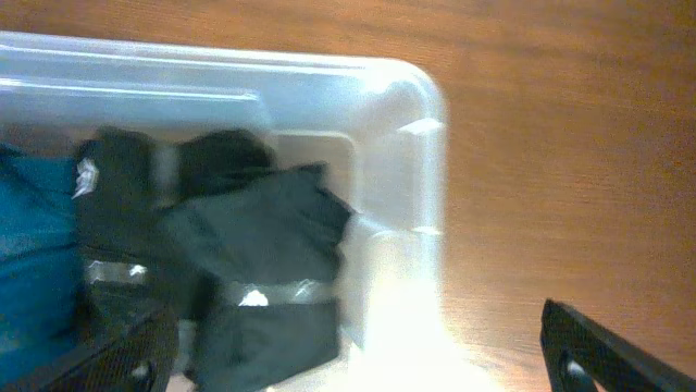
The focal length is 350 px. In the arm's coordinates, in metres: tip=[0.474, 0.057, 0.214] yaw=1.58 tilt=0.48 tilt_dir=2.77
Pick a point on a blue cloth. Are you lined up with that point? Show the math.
Blue cloth: pixel (39, 259)
Where the gripper would land: (305, 251)
Gap right in the picture ≈ -0.171 m
Gap up in the picture ≈ -0.007 m
Picture right, in the arm's axes = (cos(yaw), sin(yaw)) = (cos(1.58), sin(1.58)) = (-0.009, 1.000)
Picture up, in the arm's axes = (-sin(yaw), cos(yaw)) = (-1.000, -0.009)
Move = gap right · picture right + gap up · picture up = -0.171 · (-0.009, 1.000) + (-0.007) · (-1.000, -0.009) = (0.009, -0.171) m
Goal = tip + move = (0.474, 0.057) + (0.009, -0.171) = (0.483, -0.114) m
Length of the move = √(0.009² + (-0.171)²) = 0.171 m
Lined up (within 0.02 m)? 0.171 ≥ 0.02, so no
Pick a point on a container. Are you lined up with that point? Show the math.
Container: pixel (342, 110)
Where the gripper would land: (305, 251)
Gap right in the picture ≈ 0.026 m
Gap up in the picture ≈ 0.095 m
Picture right, in the arm's axes = (cos(yaw), sin(yaw)) = (cos(1.58), sin(1.58)) = (-0.009, 1.000)
Picture up, in the arm's axes = (-sin(yaw), cos(yaw)) = (-1.000, -0.009)
Move = gap right · picture right + gap up · picture up = 0.026 · (-0.009, 1.000) + 0.095 · (-1.000, -0.009) = (-0.095, 0.025) m
Goal = tip + move = (0.474, 0.057) + (-0.095, 0.025) = (0.379, 0.082) m
Length of the move = √((-0.095)² + 0.025²) = 0.098 m
Lined up (within 0.02 m)? 0.098 ≥ 0.02, so no
